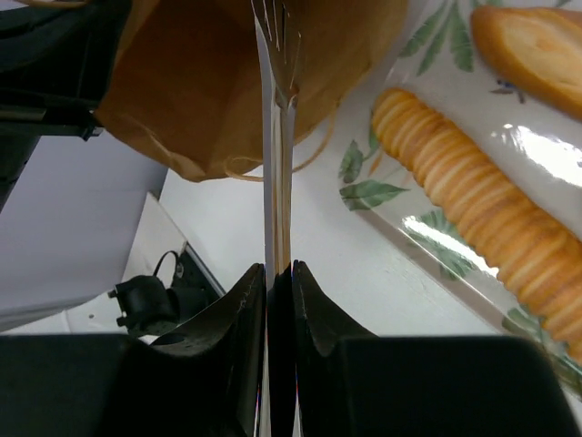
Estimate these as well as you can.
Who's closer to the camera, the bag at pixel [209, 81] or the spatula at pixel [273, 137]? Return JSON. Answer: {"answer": "spatula"}
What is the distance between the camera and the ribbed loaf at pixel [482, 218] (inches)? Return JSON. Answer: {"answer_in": 11.4}
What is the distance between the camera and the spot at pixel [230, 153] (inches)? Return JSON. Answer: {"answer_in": 14.1}
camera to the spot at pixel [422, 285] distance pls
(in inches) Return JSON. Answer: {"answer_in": 14.2}
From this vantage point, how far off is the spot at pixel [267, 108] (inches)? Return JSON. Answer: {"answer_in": 5.9}
